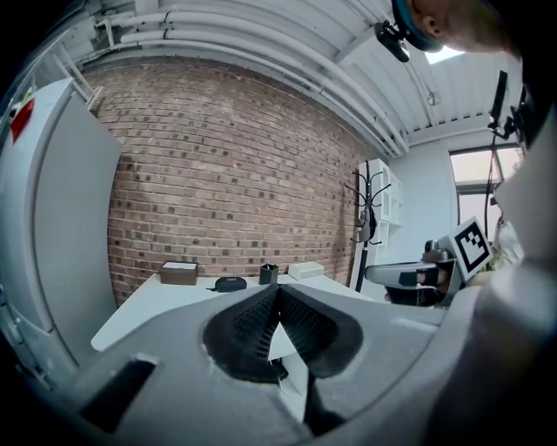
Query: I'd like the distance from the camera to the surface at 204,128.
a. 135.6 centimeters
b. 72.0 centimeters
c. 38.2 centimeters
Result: b
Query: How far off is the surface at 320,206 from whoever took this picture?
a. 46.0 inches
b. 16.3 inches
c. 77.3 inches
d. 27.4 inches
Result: a
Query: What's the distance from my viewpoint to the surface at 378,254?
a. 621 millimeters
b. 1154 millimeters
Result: b
